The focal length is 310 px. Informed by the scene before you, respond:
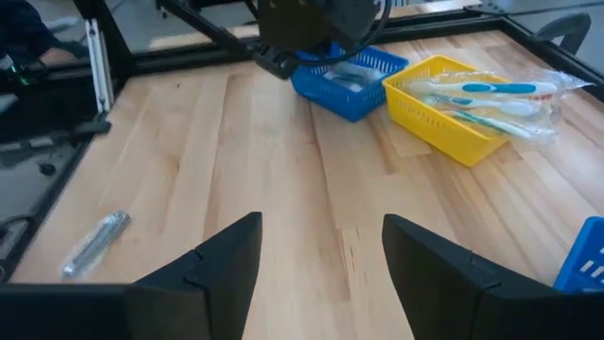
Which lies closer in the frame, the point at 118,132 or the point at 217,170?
the point at 217,170

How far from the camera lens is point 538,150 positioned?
1.180ft

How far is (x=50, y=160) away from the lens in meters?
0.43

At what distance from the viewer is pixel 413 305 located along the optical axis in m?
0.08

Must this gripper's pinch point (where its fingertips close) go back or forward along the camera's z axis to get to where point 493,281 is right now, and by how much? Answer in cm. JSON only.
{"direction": "back", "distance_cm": 4.9}

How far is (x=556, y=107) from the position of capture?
0.930ft

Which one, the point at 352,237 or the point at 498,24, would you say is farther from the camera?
the point at 498,24

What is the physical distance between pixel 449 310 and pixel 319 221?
0.832ft

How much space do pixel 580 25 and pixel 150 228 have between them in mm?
712

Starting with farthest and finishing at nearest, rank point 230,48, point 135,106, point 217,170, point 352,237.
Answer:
point 230,48 → point 135,106 → point 217,170 → point 352,237

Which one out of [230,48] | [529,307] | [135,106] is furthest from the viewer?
[230,48]

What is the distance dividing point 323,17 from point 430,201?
21.1 centimetres

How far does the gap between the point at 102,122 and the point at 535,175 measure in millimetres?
590

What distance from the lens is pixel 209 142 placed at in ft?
1.40

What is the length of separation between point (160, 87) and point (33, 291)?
58.3 centimetres

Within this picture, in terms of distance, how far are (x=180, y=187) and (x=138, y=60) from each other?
0.36 meters

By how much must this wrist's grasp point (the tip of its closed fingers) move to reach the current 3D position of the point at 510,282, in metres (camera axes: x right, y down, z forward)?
(0.031, 0.003, -0.050)

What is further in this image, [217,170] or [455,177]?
[217,170]

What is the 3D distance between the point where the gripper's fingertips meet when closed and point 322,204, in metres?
0.23

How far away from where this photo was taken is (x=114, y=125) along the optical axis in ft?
1.58

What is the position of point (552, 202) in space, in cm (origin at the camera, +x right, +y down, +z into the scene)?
(25.8, 3.1, 30.9)

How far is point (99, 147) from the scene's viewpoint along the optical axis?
44.3 centimetres

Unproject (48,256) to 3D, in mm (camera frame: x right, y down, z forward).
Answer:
(-263, 89, 319)

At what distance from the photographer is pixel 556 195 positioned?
315 millimetres

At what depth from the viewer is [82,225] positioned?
13.56 inches

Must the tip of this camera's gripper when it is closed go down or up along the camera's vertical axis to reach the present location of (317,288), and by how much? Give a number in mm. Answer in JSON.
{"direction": "down", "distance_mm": 85}

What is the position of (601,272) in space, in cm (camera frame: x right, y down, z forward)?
(23.0, 7.6, 23.2)
